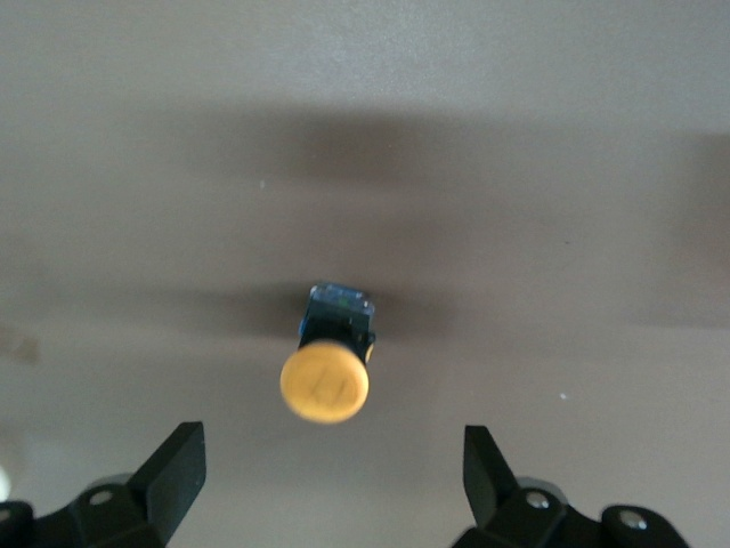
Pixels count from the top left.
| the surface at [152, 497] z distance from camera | 11 centimeters |
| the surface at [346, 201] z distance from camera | 24 centimeters |
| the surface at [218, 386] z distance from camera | 28 centimeters |
